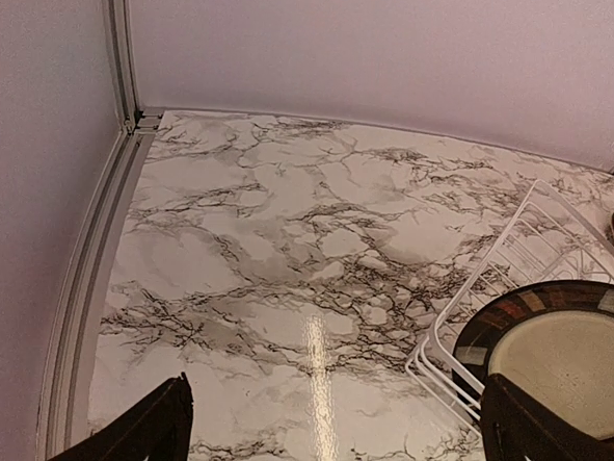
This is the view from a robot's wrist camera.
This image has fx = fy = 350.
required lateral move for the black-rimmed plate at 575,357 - Right
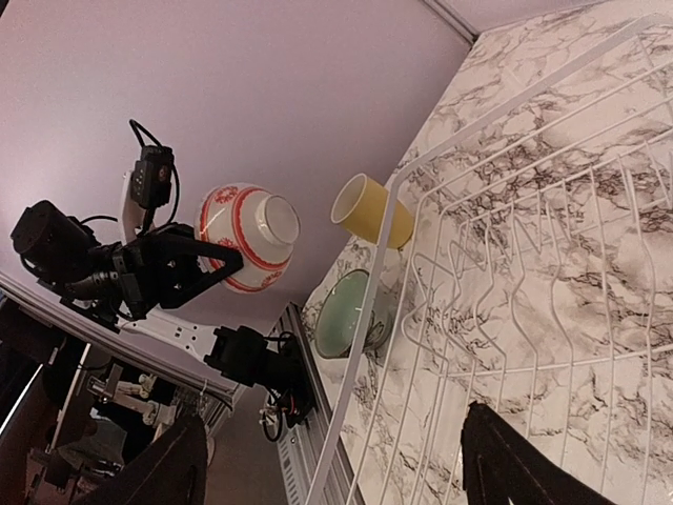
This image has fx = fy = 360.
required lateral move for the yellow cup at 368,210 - Right
